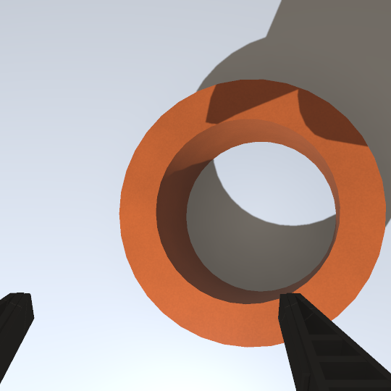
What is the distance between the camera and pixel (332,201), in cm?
23.1 cm
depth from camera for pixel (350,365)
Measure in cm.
9.3 cm
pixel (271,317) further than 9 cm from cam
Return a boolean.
True
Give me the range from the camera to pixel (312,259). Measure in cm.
23.1 cm
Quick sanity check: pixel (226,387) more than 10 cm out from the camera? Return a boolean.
True
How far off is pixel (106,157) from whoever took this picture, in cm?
26.4 cm
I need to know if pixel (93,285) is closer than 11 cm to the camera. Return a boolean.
False
